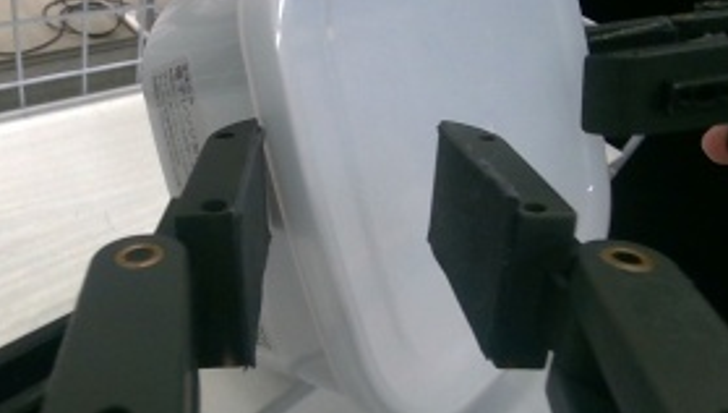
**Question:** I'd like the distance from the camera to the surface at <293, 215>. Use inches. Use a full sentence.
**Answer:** The depth of the surface at <293, 215> is 4.4 in.

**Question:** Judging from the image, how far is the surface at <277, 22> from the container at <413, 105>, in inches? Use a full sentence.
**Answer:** The container at <413, 105> lies at a distance from the surface at <277, 22> of about 1.9 in.

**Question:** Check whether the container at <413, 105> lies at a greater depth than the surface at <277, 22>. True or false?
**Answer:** True.

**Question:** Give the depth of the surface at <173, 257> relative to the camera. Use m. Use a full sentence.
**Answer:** The range from the camera to the surface at <173, 257> is 0.068 m.

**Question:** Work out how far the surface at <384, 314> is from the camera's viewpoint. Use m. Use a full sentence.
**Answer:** The depth of the surface at <384, 314> is 0.128 m.

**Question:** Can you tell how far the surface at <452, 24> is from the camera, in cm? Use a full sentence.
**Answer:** Looking through the camera, the surface at <452, 24> is about 15.7 cm away.

